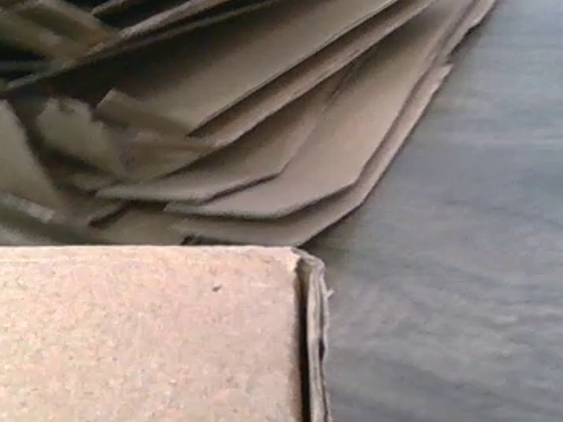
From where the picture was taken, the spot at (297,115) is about 32.1 centimetres away.
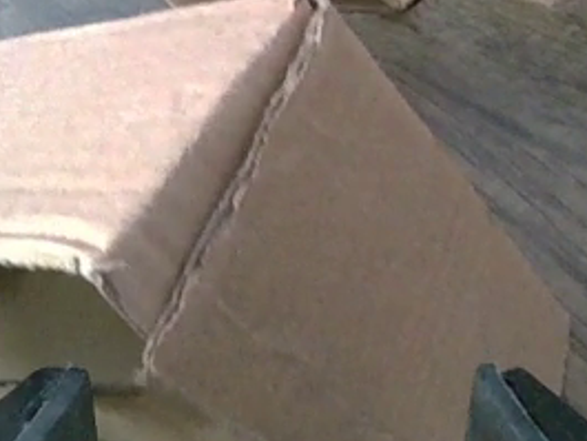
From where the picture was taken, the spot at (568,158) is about 18.0 centimetres away.
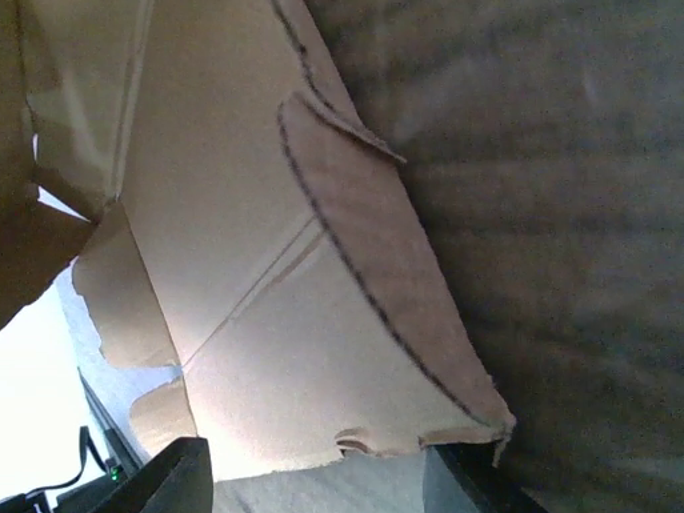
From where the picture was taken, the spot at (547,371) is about 7.4 centimetres away.
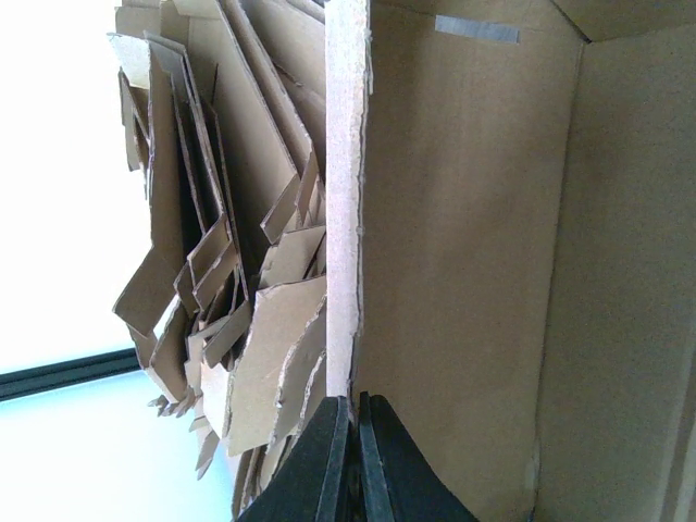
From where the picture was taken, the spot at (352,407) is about 8.4 centimetres away.
